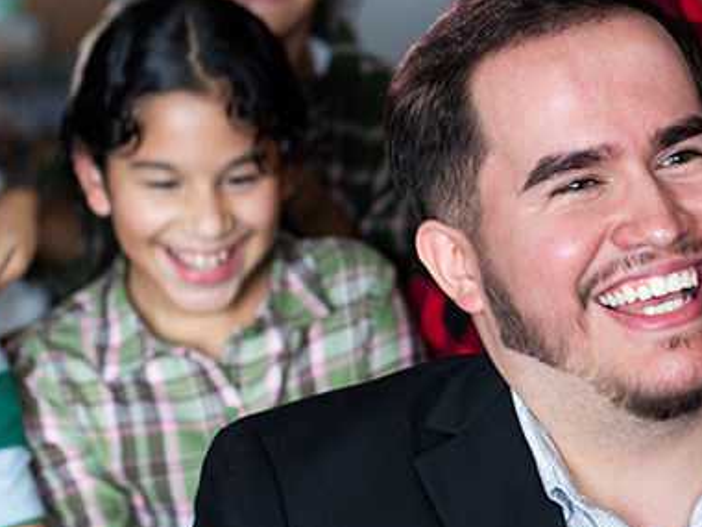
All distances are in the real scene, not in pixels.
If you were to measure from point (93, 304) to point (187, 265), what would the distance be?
12 centimetres

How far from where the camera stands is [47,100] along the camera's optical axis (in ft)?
15.3

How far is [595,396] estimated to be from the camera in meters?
1.58

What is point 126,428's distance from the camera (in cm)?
214

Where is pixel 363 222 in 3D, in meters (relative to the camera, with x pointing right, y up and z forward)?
(0.02, 0.06, 2.80)

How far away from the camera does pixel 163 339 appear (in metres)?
2.20

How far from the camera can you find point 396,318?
2243 mm

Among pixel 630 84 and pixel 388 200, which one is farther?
pixel 388 200

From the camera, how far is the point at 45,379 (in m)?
2.16

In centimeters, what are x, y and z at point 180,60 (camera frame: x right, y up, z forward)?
(-18, 22, 221)

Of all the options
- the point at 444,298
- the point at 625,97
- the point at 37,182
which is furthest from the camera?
the point at 37,182

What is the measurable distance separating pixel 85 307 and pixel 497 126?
0.74m

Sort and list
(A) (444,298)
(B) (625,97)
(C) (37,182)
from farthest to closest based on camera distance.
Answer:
1. (C) (37,182)
2. (A) (444,298)
3. (B) (625,97)

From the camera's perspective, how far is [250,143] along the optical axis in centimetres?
221

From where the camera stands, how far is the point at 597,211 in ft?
5.17

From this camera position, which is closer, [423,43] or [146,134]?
[423,43]

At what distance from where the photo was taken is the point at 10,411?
6.89ft

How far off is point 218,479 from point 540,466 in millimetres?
258

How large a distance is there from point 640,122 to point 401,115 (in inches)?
9.5

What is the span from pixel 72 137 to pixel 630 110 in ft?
3.09

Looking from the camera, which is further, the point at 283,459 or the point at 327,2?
the point at 327,2

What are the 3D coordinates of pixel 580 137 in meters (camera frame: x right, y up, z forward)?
(0.18, 0.10, 1.58)

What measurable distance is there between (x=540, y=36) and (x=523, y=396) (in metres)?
0.30
